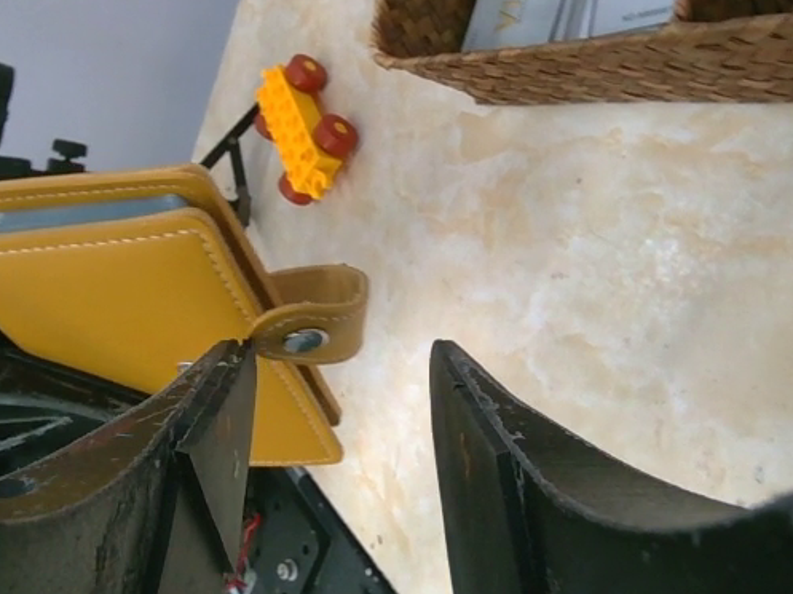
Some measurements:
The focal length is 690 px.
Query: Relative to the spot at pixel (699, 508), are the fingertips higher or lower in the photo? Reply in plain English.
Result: The fingertips are higher in the photo.
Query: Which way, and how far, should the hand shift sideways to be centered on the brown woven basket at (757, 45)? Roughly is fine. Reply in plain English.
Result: To line the gripper up with the brown woven basket at (757, 45), it needs to move 0.12 metres to the right.
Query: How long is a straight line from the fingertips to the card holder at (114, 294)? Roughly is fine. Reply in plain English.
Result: The distance separating the card holder at (114, 294) from the fingertips is 0.05 metres.
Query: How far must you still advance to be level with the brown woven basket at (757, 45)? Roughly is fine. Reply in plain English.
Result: In the pointing direction, the distance still to close between the jaws and the brown woven basket at (757, 45) is 0.10 metres.
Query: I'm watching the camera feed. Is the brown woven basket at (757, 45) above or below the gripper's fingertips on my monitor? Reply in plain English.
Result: In the photo, the brown woven basket at (757, 45) is above the gripper's fingertips.
